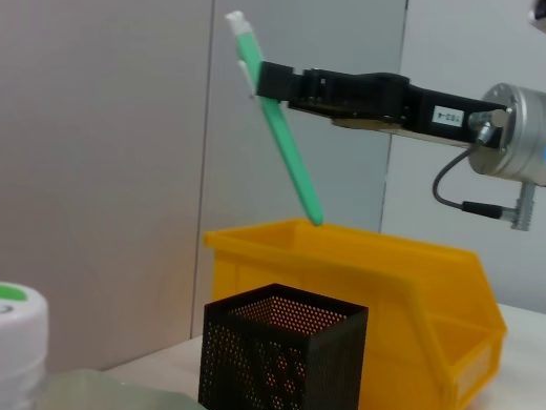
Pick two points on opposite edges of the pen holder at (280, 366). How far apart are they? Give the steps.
Actual span ≈ 9.5 cm
Edge pixels: (200, 371), (359, 383)
Apparent span = sqrt((359 - 200)^2 + (383 - 371)^2) = 159 px
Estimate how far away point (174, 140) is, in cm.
55.5
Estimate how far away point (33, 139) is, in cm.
44.1
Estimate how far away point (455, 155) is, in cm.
90.6
